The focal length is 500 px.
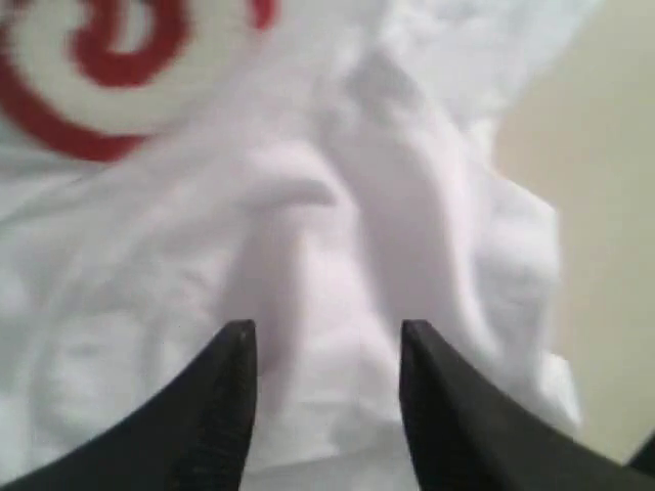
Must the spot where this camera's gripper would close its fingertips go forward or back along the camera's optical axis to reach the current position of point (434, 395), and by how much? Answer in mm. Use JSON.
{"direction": "back", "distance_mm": 30}

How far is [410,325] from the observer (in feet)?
0.365

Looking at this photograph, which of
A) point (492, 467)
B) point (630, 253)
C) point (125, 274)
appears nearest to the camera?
point (492, 467)

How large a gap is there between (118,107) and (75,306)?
0.072 metres

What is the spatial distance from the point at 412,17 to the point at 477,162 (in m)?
0.064

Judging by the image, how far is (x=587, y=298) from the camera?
0.238 m

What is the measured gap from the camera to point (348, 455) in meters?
0.211

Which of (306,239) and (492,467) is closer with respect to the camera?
(492,467)

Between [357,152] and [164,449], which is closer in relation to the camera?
[164,449]

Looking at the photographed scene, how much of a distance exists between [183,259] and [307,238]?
48 millimetres

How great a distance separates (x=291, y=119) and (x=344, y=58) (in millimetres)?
31

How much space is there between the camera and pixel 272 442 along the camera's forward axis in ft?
0.665

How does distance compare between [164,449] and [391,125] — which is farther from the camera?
[391,125]

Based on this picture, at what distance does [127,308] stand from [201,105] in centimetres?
7.9

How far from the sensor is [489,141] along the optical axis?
214mm

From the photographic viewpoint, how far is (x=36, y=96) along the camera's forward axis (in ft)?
0.560

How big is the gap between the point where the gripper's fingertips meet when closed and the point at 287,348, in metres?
0.085

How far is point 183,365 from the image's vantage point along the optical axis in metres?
0.194

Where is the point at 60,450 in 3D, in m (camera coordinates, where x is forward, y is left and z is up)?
(0.186, 0.097, -0.083)

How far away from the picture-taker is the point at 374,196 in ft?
0.670

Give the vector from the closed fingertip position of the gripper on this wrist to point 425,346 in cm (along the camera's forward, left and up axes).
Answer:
(-1.9, -1.8, 0.7)

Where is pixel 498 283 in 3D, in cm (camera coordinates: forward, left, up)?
(22.4, -7.7, -2.7)

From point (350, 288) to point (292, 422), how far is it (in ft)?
0.193

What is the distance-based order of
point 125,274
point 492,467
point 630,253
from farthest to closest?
1. point 630,253
2. point 125,274
3. point 492,467

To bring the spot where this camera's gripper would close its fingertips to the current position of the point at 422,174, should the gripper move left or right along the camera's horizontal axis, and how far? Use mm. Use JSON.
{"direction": "right", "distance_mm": 38}

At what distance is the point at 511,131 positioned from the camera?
0.712 feet

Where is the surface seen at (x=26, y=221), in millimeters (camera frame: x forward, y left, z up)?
(175, 103, 1)
